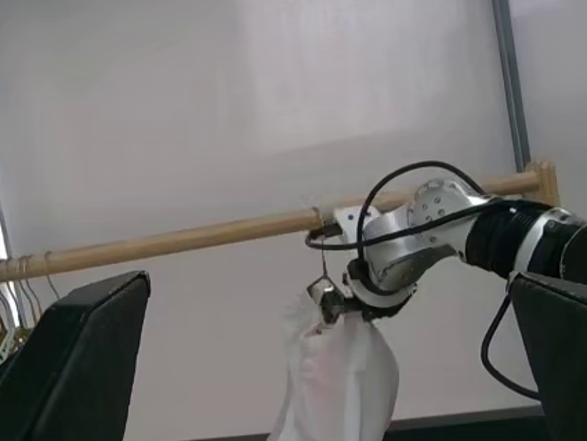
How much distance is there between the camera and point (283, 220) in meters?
0.680

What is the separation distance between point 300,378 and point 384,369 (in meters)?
0.110

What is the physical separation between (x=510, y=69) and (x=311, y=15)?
40.8cm

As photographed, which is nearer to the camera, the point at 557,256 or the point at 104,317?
the point at 104,317

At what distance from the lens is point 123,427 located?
84mm

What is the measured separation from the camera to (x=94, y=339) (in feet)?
0.241

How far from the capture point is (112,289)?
0.284ft

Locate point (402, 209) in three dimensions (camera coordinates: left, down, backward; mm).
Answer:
(-96, -9, -486)

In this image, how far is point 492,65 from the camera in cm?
110.9

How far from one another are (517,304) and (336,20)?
1121 mm

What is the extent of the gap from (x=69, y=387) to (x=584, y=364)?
74 mm

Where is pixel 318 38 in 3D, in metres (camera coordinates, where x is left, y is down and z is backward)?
(-0.050, -0.374, -1.151)

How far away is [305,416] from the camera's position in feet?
2.076

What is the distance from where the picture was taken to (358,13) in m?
1.138

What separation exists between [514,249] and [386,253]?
118mm

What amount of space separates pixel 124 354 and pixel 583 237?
327 millimetres

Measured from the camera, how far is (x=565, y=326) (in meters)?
0.088

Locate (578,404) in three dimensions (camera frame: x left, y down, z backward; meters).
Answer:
(-0.044, 0.028, -0.083)

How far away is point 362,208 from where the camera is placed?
0.529 metres
